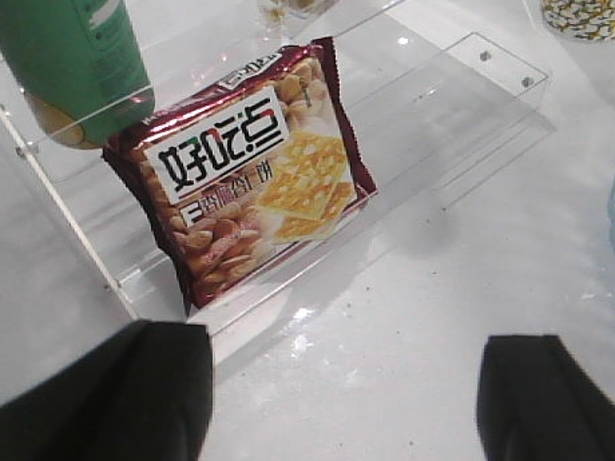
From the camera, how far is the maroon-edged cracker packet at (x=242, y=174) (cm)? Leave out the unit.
36.9

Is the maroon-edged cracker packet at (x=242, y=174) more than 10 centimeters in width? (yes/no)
Yes.

